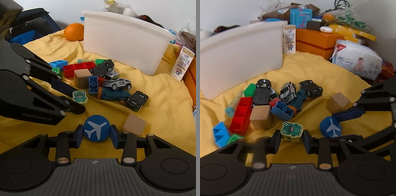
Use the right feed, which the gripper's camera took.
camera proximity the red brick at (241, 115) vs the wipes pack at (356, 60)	red brick
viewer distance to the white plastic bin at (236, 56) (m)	0.209
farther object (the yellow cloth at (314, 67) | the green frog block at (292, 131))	yellow cloth
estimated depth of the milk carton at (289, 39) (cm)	38.2
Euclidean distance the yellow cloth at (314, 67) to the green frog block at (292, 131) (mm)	218
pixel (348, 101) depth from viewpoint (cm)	18.6
